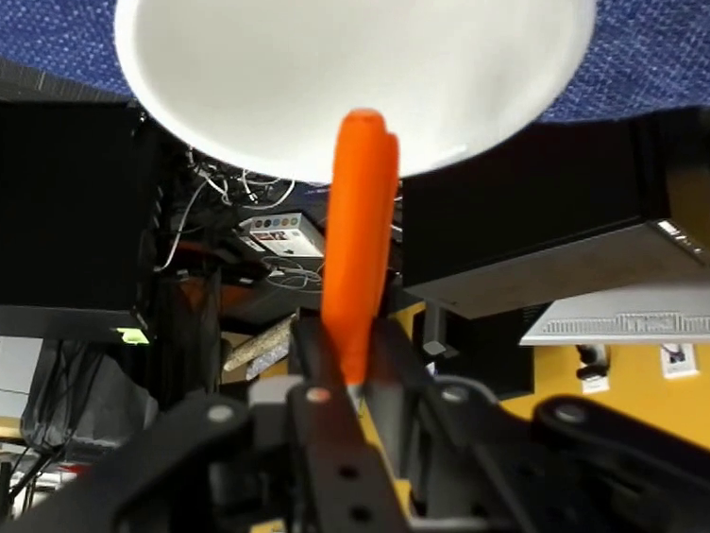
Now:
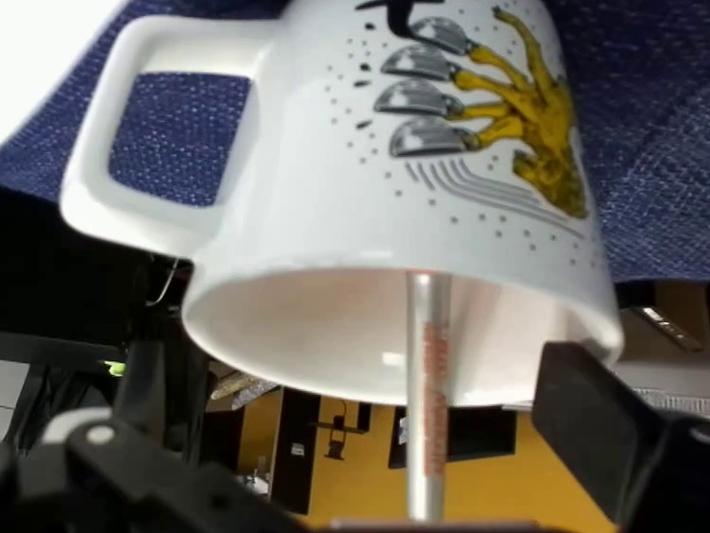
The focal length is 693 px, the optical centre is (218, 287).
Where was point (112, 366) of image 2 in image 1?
[125, 333]
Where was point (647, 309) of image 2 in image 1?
[662, 223]
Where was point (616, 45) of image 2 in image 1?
out of view
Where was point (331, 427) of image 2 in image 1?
hidden
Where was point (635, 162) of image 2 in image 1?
out of view
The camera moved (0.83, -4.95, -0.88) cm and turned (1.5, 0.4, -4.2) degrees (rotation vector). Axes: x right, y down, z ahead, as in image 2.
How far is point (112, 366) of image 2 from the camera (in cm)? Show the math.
In image 1: (125, 333)
Lens distortion: small
Without the rotation = (125, 333) rotated by (-1.5, -0.4, 4.2) degrees = (116, 344)
Parallax in y = 344 − 366 = -22 px
Pixels from centre = 344 − 287 = 57 px
Depth = (focal length × move down − pixels from centre × move ahead) / parallax = (693 × (-4.95) − 57 × (-0.88)) / (-22) = (-3430.35 − (-50.16)) / (-22) = -3380.19 / (-22) = 153.6 cm
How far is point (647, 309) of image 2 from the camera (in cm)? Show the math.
In image 1: (662, 223)
Lens distortion: small
Without the rotation = (662, 223) rotated by (-1.5, -0.4, 4.2) degrees = (657, 274)
Parallax in y = 274 − 309 = -35 px
Pixels from centre = 274 − 287 = -13 px
Depth = (focal length × move down − pixels from centre × move ahead) / parallax = (693 × (-4.95) − (-13) × (-0.88)) / (-35) = (-3430.35 − 11.44) / (-35) = -3441.79 / (-35) = 98.3 cm
